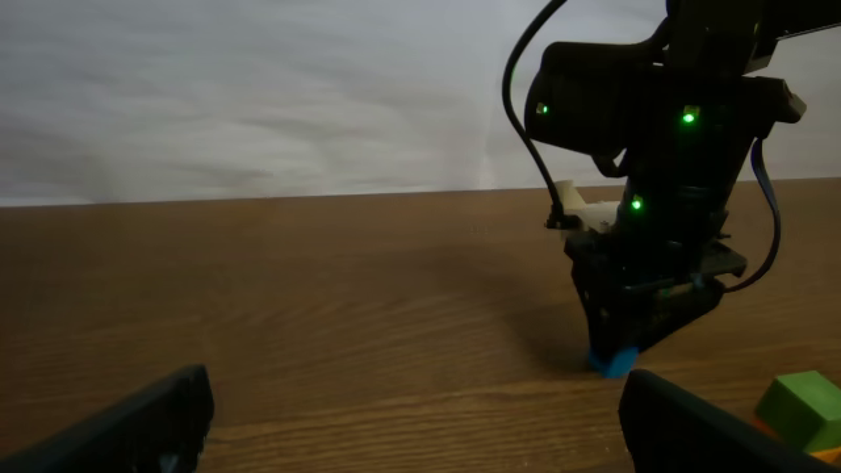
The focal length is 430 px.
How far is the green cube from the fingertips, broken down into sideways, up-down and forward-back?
right 7.4 inches / down 3.8 inches / forward 3.6 inches
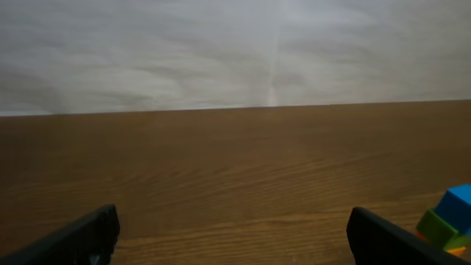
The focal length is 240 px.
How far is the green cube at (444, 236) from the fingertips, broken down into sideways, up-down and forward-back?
right 7.3 inches / down 4.1 inches / forward 3.6 inches
